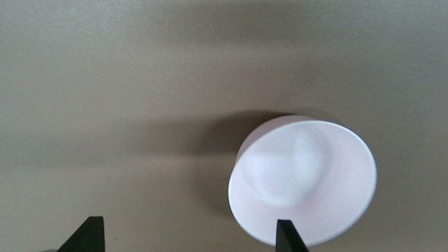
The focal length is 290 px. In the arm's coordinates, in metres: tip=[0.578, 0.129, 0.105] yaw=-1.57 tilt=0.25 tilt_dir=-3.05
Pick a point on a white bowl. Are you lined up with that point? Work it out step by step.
White bowl: pixel (305, 170)
Where the gripper would land: (194, 155)
Gap right in the image ≈ 0.102 m
Gap up in the image ≈ -0.019 m
Image right, in the arm's axes = (cos(yaw), sin(yaw)) = (cos(-1.57), sin(-1.57)) = (0.001, -1.000)
Image up, in the arm's axes = (-sin(yaw), cos(yaw)) = (1.000, 0.001)
Move = gap right × image right + gap up × image up = 0.102 × (0.001, -1.000) + (-0.019) × (1.000, 0.001) = (-0.019, -0.102) m
New position = tip + move = (0.578, 0.129) + (-0.019, -0.102) = (0.559, 0.027) m
Distance to move = √((-0.019)² + (-0.102)²) = 0.104 m
Lined up (within 0.02 m)? 0.104 ≥ 0.02, so no
